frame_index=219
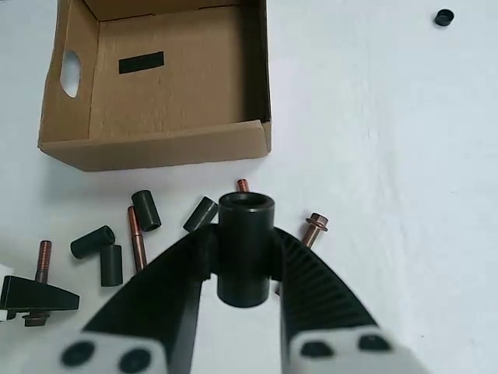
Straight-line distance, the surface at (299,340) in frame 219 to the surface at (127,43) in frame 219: 37.2 centimeters.
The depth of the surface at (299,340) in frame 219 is 8.0 centimeters.
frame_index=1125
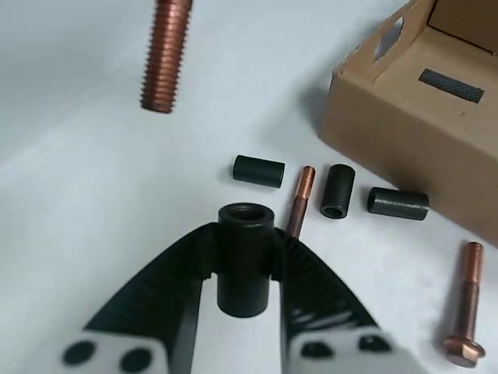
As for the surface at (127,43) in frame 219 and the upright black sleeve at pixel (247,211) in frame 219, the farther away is the surface at (127,43) in frame 219.
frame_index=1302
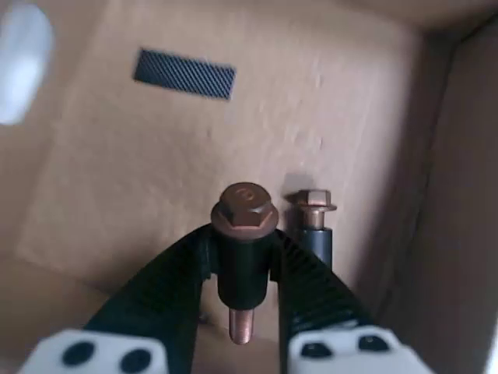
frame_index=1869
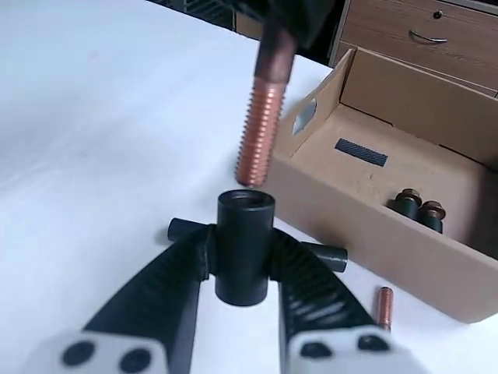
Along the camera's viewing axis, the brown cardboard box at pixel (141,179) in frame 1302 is 17.1 centimeters out.
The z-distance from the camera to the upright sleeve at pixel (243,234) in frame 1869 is 12.4 centimeters.
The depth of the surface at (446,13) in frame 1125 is 31.3 centimeters.
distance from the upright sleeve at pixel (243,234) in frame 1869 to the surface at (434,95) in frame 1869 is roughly 29.2 centimeters
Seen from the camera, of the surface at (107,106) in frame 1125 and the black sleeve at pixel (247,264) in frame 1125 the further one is the surface at (107,106) in frame 1125.
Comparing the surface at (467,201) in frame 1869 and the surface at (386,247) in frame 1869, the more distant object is the surface at (467,201) in frame 1869.
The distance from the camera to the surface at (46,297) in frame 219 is 25.8 centimeters.
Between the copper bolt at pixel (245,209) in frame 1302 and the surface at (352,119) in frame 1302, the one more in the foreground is the copper bolt at pixel (245,209) in frame 1302.
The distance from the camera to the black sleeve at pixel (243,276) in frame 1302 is 12.4 centimeters.
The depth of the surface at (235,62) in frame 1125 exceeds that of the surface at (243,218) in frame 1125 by 17.6 centimeters.
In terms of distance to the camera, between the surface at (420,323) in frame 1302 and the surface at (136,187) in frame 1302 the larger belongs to the surface at (136,187) in frame 1302.
